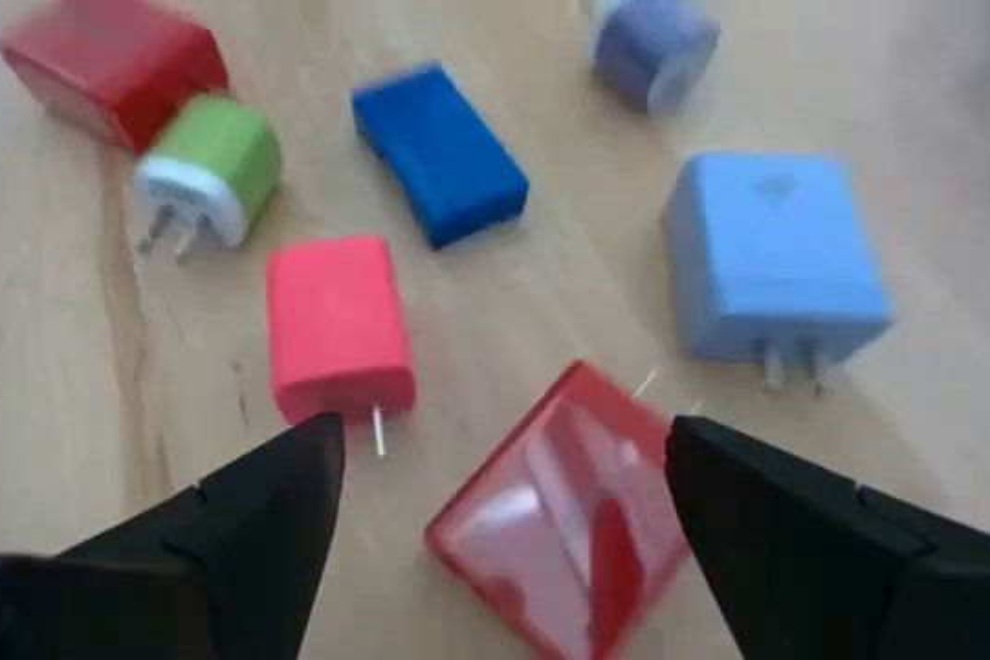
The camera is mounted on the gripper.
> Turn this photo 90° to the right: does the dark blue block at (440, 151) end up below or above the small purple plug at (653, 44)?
above
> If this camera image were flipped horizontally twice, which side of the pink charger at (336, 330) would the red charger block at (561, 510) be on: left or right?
right
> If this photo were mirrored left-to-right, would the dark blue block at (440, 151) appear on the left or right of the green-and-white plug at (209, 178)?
left
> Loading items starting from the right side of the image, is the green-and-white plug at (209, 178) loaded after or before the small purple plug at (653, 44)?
after
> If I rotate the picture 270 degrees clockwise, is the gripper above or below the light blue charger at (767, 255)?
below
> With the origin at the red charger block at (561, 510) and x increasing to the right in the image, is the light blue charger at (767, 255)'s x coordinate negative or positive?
positive
